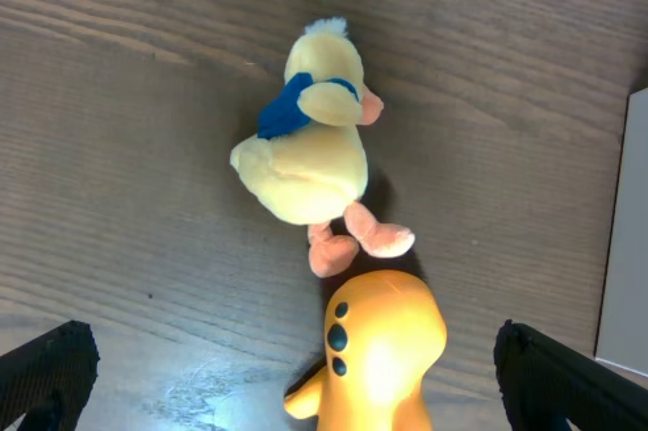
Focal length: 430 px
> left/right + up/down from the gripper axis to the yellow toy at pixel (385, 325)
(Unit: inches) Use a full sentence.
The alignment correction needed for the yellow toy at pixel (385, 325) in the tool frame is 1.9 in to the right and 3.2 in down.
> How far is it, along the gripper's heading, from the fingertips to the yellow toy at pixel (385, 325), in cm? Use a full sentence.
The gripper's remaining advance to be level with the yellow toy at pixel (385, 325) is 9.5 cm.
